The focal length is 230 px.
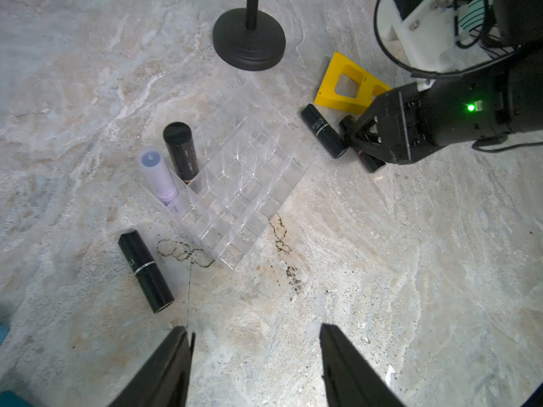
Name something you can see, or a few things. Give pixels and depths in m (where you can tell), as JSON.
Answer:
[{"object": "lilac lipstick", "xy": [159, 176], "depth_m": 0.158}, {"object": "black lipstick", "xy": [180, 149], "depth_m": 0.166}, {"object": "clear organizer", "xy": [245, 183]}]

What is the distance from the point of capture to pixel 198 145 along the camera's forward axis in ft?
0.91

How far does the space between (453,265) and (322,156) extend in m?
0.20

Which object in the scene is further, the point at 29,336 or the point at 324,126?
the point at 324,126

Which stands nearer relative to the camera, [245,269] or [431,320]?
[245,269]

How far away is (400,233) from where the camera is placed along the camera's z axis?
28.9cm

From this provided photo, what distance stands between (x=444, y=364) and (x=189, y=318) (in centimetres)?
26.0

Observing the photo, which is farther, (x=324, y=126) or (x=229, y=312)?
(x=324, y=126)

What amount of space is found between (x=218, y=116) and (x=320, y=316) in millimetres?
254

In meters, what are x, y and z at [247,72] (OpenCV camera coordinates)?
(-0.036, -0.179, 0.334)

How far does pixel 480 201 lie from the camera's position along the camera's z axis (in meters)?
0.33

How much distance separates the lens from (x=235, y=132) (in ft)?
0.96

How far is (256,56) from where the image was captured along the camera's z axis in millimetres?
329

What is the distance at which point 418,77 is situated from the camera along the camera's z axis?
0.700 ft

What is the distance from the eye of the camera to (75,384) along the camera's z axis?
0.17 metres

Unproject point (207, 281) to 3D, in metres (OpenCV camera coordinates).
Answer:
(-0.065, 0.073, 0.225)

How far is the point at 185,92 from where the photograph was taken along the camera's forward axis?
0.30 metres

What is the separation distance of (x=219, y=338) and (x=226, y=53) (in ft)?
1.12
